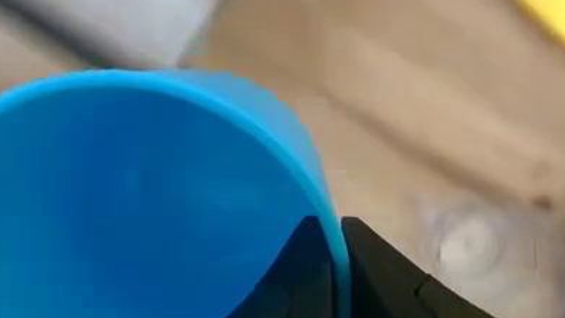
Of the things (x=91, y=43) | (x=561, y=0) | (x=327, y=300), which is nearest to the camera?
(x=327, y=300)

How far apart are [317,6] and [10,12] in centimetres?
23.7

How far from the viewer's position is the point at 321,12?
1.090ft

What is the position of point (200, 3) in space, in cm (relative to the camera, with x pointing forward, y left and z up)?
(34.4, 6.0, 11.4)

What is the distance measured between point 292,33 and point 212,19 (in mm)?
60

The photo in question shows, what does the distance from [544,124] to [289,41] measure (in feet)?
0.612

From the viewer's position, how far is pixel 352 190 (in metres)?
0.333

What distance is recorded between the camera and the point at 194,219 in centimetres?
14.6

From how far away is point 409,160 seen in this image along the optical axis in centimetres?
32.7

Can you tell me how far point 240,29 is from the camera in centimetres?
34.0

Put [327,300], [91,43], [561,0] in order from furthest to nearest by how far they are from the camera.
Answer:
[91,43] > [561,0] > [327,300]

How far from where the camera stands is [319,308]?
2.55 inches

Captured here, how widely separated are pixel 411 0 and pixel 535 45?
9.0 centimetres

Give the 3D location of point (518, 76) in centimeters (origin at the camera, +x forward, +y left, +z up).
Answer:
(31.6, -16.3, 5.7)

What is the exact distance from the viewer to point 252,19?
339 mm

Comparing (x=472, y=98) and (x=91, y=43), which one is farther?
(x=91, y=43)

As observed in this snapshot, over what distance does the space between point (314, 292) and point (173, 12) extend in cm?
31.7

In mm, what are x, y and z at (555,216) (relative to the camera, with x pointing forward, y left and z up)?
(316, -189, -40)

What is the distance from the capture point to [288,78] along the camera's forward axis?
1.106 ft

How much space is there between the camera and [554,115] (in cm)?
31.4

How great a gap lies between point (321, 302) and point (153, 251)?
9.1 centimetres
